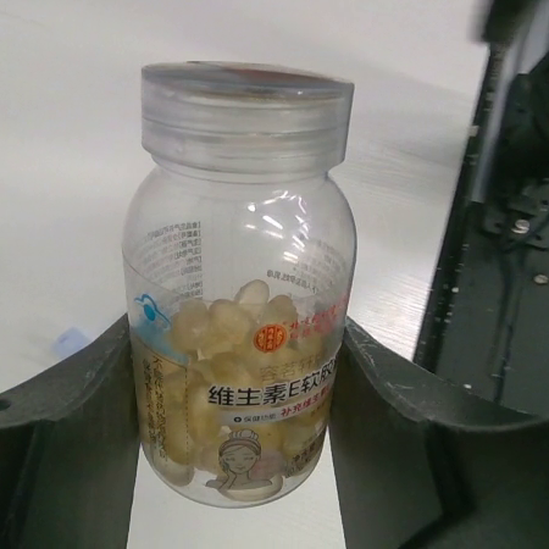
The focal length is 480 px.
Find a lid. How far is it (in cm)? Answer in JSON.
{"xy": [212, 116], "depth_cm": 8.2}
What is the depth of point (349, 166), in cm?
50.8
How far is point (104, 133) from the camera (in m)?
0.531
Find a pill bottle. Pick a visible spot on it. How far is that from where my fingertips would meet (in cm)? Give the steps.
Where the fingertips would meet: at (239, 316), depth: about 14.9 cm
Pill bottle: at (239, 238), depth: about 9.2 cm
Forward = object depth - fingertip depth = 9.2 - 14.9 = -5.7 cm
Right of the fingertips: about 0.1 cm
Down from the fingertips: about -2.2 cm
Straight-line distance = sqrt(forward^2 + right^2 + down^2) = sqrt((-5.7)^2 + 0.1^2 + (-2.2)^2) = 6.1 cm
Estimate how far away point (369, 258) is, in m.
0.478
